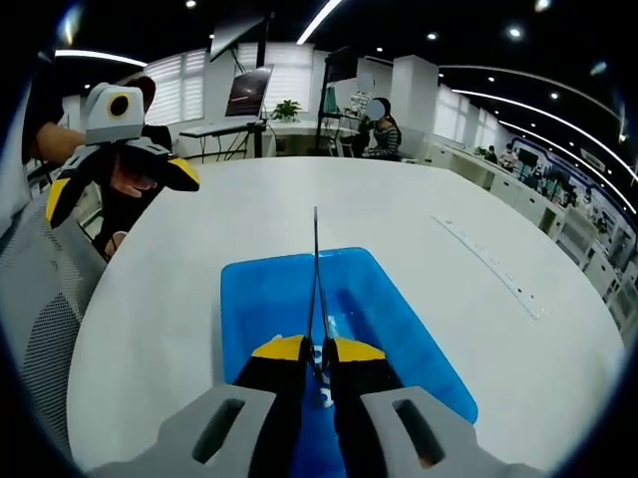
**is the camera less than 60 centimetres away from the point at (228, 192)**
yes

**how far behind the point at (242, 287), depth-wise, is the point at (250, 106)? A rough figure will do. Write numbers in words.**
fifty centimetres

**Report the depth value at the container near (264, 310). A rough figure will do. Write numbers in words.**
seventeen centimetres

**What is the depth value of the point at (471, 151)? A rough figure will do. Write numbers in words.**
three hundred eighty-six centimetres

